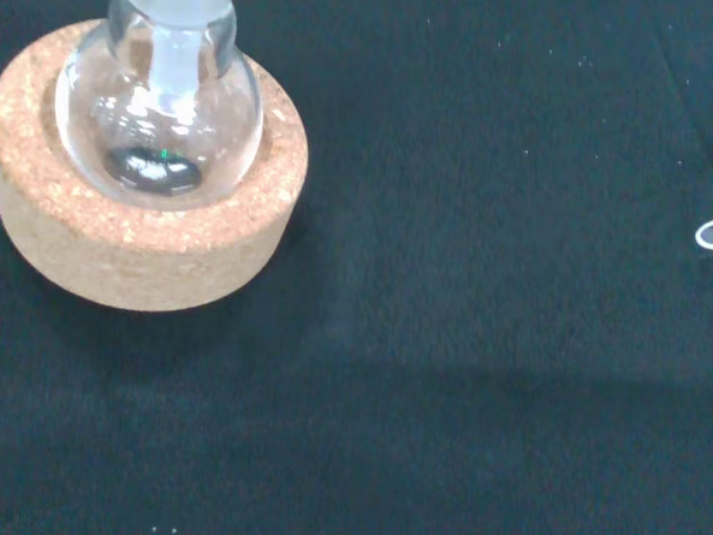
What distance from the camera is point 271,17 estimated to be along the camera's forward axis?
26.8 centimetres

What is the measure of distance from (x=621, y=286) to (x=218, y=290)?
5.25 inches

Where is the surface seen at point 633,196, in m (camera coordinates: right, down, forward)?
(0.100, -0.026, 0.269)

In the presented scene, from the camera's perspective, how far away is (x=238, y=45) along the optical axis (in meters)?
0.25

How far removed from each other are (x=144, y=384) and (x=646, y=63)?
0.837 feet

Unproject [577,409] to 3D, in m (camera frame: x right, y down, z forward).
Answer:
(0.063, 0.040, 0.211)

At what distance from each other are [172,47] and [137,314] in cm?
6.8

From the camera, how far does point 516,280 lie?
231 mm

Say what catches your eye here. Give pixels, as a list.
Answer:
- clear round-bottom flask [164, 120]
- cork ring [147, 230]

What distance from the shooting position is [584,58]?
1.017 feet

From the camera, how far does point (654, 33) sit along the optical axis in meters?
0.34

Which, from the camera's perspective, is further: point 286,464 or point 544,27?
point 544,27

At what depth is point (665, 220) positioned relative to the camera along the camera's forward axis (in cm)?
26.7

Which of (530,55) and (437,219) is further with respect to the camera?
(530,55)

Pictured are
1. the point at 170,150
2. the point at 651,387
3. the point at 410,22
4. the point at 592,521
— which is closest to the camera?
the point at 170,150

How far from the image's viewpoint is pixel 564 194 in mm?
259

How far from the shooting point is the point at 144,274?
0.558 feet

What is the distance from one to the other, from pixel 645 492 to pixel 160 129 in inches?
6.21
